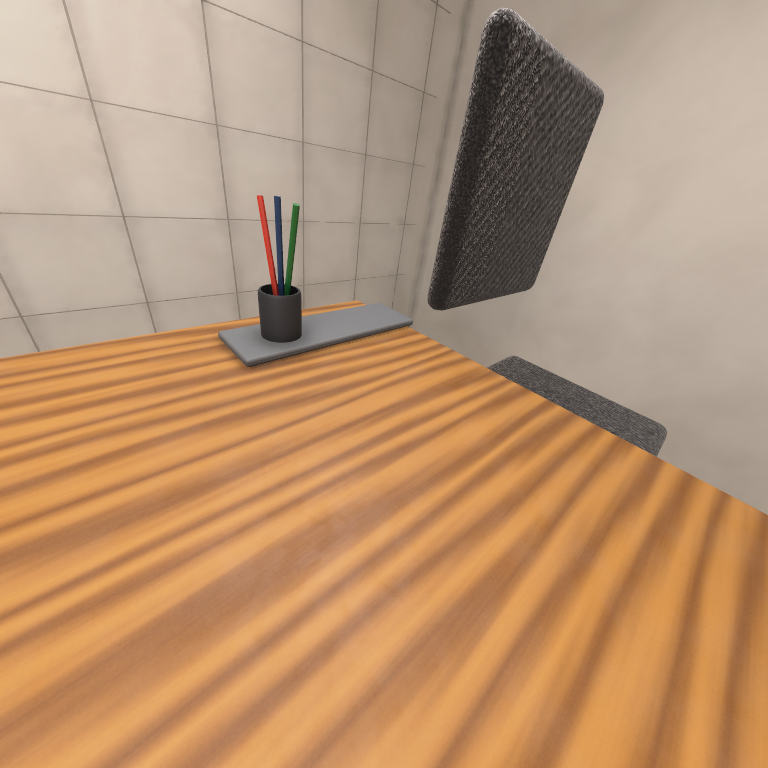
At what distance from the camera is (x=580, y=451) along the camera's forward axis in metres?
0.43

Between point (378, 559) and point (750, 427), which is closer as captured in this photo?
point (378, 559)

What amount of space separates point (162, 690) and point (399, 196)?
1.96 meters

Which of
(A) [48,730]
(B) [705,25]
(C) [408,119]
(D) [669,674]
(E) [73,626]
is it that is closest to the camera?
(A) [48,730]

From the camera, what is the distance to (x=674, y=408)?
135.0 centimetres

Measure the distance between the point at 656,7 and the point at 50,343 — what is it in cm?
231.4

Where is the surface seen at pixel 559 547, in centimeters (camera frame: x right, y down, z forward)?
(16.8, 15.7, 30.8)

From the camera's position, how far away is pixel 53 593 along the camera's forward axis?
22.6cm

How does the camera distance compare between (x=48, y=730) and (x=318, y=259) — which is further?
(x=318, y=259)

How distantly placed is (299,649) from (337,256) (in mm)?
1669

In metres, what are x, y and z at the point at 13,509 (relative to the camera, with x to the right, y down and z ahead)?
(-0.313, 0.106, 0.271)

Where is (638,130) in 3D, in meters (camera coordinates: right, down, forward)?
(0.944, -0.940, 1.191)

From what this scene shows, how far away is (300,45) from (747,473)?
230.0cm

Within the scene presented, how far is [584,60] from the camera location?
124.4 cm

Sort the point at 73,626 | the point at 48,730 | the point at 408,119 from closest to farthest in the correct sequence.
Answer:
the point at 48,730 < the point at 73,626 < the point at 408,119

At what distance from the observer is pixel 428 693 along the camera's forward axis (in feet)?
0.68

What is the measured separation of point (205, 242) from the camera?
1.23 metres

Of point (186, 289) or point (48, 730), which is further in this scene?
point (186, 289)

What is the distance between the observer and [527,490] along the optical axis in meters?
0.36

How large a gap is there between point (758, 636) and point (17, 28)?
165.0 cm

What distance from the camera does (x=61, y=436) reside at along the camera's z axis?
1.119 ft

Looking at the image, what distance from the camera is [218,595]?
0.781ft

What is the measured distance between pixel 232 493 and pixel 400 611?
0.18 m
